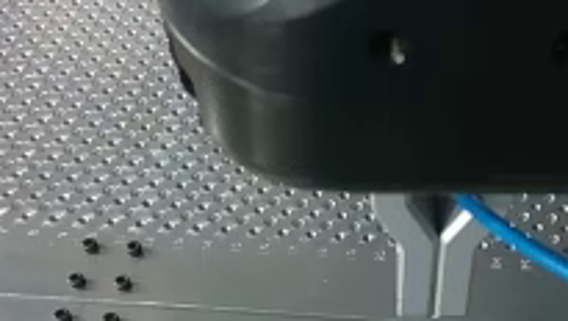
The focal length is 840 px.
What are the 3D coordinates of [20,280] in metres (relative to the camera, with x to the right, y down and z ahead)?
(-0.172, 0.080, 0.571)

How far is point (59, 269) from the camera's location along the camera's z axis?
57.7 centimetres

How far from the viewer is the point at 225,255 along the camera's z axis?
0.578m

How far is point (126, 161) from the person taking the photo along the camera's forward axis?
651 mm

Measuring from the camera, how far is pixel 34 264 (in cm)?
58.1

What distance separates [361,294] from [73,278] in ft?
0.625

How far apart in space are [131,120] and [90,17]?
0.487 feet

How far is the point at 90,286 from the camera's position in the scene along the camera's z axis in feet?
1.855

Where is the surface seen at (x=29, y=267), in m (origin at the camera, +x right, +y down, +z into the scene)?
(-0.169, 0.072, 0.580)

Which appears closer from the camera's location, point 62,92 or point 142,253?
point 142,253

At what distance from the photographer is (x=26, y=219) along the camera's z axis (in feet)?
2.010

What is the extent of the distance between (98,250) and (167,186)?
7.3 cm

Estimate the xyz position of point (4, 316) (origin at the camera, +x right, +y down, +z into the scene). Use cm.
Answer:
(-17.7, 10.0, 55.1)

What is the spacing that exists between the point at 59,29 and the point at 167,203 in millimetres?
243

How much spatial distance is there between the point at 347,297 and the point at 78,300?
6.84 inches

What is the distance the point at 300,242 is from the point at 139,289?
0.112m

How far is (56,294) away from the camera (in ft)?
1.842

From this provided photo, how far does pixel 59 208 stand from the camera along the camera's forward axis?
618 mm

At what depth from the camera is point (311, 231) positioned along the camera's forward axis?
59.0 centimetres
